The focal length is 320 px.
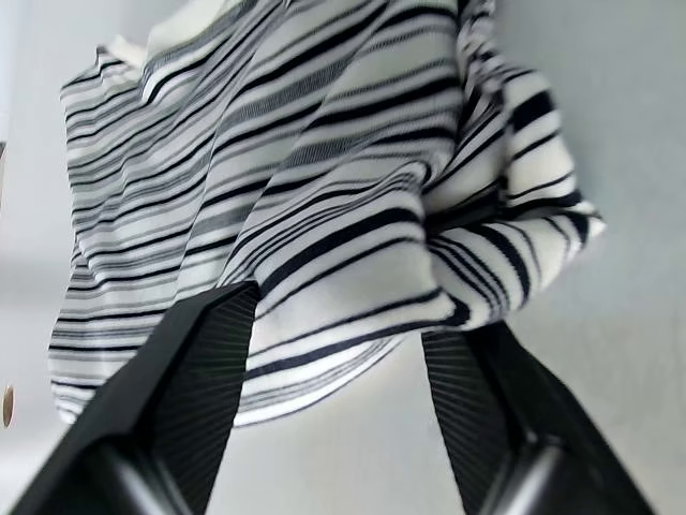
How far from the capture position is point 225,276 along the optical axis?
12.7 centimetres

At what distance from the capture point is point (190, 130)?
179 mm

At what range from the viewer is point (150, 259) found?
0.179 m

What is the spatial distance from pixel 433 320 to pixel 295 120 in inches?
4.22

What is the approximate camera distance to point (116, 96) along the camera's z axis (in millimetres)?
217

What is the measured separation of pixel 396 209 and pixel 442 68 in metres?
0.053

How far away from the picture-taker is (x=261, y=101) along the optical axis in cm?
14.4

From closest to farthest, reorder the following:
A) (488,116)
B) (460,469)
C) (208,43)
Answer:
(460,469) < (488,116) < (208,43)

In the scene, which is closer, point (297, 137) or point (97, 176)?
point (297, 137)

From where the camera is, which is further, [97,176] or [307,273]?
[97,176]

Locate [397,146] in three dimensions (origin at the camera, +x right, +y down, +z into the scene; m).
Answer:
(0.015, -0.038, 0.097)

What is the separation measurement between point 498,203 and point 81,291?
0.775ft

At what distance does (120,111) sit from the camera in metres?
0.216

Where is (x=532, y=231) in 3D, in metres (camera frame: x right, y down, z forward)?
(0.044, -0.010, 0.077)

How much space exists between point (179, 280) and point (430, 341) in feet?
0.437

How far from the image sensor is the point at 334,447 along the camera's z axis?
0.405 ft

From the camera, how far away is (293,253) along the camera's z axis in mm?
97

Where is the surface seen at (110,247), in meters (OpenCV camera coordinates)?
(-0.141, -0.016, 0.195)

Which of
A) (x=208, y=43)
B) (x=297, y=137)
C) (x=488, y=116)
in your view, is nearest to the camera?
(x=488, y=116)

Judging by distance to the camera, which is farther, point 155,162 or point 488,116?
point 155,162

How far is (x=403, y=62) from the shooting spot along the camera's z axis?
0.106 meters

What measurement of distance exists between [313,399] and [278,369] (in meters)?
0.026

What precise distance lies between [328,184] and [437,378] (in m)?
0.068
